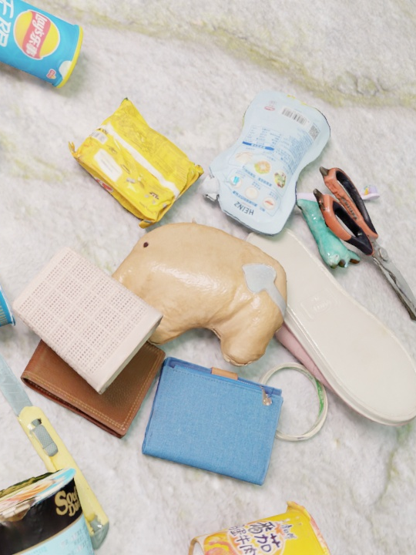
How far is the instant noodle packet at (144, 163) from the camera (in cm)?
78.5
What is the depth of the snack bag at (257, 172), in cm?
84.0
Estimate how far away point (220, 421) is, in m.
0.713
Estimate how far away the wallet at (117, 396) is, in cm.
71.5
